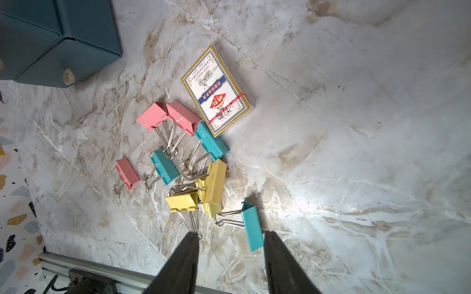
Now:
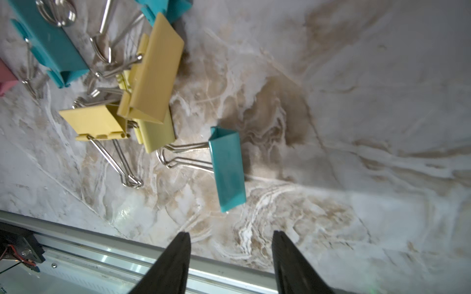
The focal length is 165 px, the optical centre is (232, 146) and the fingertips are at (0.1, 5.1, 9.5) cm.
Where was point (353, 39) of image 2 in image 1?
[300, 162]
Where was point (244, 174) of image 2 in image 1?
[261, 228]
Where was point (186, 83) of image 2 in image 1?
[228, 180]
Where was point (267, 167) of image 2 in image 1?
[274, 223]
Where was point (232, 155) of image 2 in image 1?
[253, 218]
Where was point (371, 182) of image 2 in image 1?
[333, 230]
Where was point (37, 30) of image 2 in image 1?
[161, 160]
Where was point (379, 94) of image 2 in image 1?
[319, 184]
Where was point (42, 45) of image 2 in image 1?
[162, 166]
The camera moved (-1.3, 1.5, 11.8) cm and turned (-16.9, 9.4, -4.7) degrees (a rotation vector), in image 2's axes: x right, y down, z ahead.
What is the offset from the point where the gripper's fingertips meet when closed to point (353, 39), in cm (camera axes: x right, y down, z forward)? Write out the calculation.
Match in image 1: (300, 162)
Lens distortion: small
Without the rotation = (300, 162) rotated by (16.9, -9.4, 4.7) degrees = (271, 118)
Disparity in x = 271 - 353 = -82 px
Pixels from centre = 271 - 232 = 39 px
Depth = (focal length · move right - pixels from centre · move ahead) / disparity = (165 · (-1.3) - 39 · 11.8) / (-82) = (-214.5 - 460.2) / (-82) = -674.7 / (-82) = 8.2 cm
Right of the camera ≈ 6.1 cm
Down from the camera ≈ -4.9 cm
From the fingertips = (right, down, depth) - fingertips = (6.1, -4.9, 8.2) - (0.1, 5.1, 9.5) = (6.0, -10.0, -1.3) cm
Between the fingers? no
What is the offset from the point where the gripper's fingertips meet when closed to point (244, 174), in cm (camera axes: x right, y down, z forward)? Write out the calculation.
Match in image 1: (261, 228)
Lens distortion: small, but non-square pixels can throw off triangulation
Depth by eye ≈ 13.0 cm
Right of the camera = (x - centre x) · depth / focal length = (244 - 232) · 13.0 / 165 = 0.9 cm
Down from the camera = (y - centre y) · depth / focal length = (174 - 146) · 13.0 / 165 = 2.2 cm
From the fingertips = (right, down, depth) - fingertips = (0.9, 2.2, 13.0) - (0.1, 5.1, 9.5) = (0.8, -2.9, 3.5) cm
Between the fingers? no
